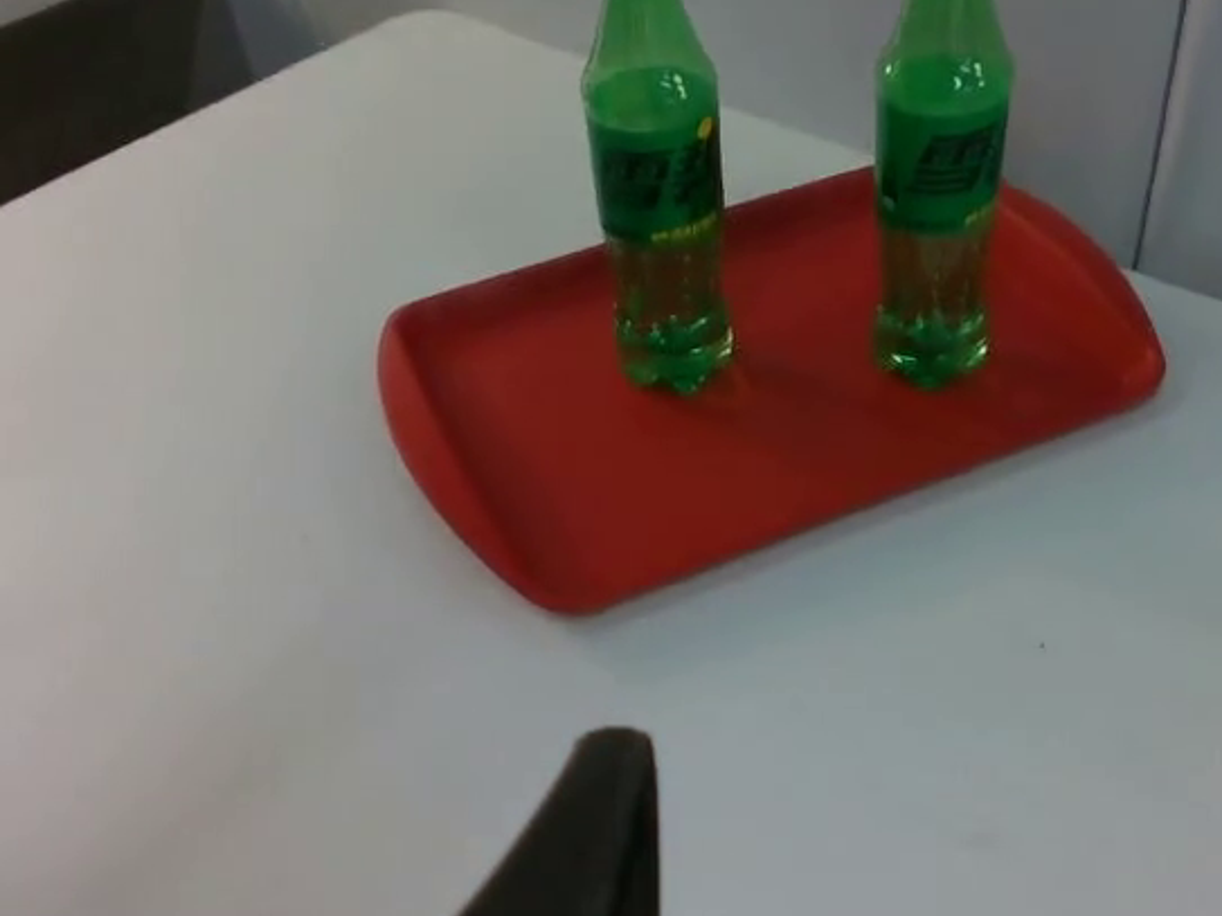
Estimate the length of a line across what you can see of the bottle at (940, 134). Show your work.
Real span ≈ 5.6 cm
Edge pixels: (878, 134), (1004, 135)
Span in pixels = sqrt((1004 - 878)^2 + (135 - 134)^2) = 126 px
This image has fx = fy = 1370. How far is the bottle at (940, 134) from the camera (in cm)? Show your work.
Depth = focal length * real span / span in pixels = 1370 * 5.6 / 126 = 60.9 cm
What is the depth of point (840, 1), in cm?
83.5
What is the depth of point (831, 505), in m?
0.635
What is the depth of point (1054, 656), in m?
0.571
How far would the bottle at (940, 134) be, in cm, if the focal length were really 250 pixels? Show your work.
Depth = focal length * real span / span in pixels = 250 * 5.6 / 126 = 11.1 cm
